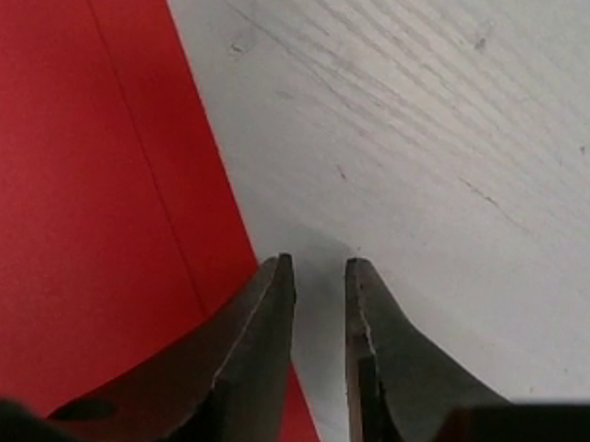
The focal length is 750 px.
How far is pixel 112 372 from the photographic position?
0.490 ft

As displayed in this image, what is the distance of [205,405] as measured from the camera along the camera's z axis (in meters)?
0.078

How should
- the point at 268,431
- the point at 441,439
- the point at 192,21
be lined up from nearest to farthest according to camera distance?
the point at 441,439 < the point at 268,431 < the point at 192,21

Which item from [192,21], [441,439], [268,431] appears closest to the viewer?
[441,439]

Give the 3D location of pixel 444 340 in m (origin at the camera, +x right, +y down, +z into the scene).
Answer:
(0.032, 0.025, 0.157)

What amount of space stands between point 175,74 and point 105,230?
0.105ft

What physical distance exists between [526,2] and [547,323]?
6.8cm

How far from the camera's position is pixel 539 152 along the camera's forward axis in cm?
14.9

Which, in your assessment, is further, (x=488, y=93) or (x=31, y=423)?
(x=488, y=93)

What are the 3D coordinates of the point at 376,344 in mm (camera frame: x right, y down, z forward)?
(11, 16, 98)

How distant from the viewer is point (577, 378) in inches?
6.40

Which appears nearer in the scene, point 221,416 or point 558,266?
point 221,416

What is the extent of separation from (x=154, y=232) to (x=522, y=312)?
7.9 cm

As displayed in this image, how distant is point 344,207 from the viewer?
0.485 feet

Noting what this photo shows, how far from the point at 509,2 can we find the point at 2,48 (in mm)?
94

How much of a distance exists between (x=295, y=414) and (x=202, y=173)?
0.178 feet

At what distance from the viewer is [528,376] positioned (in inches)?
6.35

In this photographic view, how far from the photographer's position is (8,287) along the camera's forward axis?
0.468 ft

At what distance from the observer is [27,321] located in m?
0.144

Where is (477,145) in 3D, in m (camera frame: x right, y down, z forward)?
(0.037, -0.015, 0.147)

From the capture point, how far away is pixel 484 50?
0.142 m

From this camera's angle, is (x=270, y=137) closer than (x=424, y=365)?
No

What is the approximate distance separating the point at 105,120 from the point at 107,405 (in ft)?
0.234
